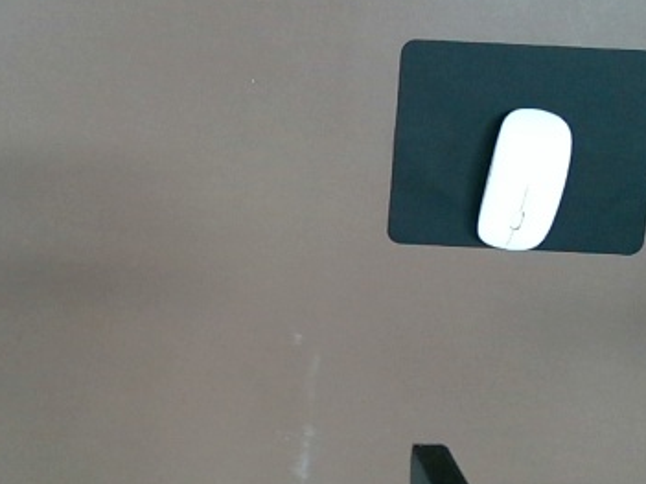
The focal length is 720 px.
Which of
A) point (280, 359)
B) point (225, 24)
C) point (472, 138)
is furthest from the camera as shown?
point (280, 359)

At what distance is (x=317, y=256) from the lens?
0.589 meters

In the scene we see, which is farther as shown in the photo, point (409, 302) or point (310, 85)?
point (409, 302)

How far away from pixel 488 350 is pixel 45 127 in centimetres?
40.8

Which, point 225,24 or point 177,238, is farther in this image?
point 177,238

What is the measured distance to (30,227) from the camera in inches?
22.30

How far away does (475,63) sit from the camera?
55.8 cm

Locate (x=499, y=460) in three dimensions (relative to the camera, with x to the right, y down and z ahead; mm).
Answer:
(150, 187, 645)

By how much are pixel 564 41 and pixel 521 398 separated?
0.295 metres

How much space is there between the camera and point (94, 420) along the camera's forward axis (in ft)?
2.011

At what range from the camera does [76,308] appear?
586 mm

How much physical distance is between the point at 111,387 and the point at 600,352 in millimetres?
412

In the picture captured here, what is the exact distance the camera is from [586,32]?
0.557 m

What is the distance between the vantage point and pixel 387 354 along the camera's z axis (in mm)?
614

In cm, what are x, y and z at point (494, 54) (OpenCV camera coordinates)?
(13.1, -14.6, 55.7)

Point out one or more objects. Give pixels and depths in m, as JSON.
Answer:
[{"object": "mouse", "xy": [523, 177], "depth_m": 0.563}]

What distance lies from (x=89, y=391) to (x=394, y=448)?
0.267 metres

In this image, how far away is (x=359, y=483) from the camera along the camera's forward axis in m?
0.643
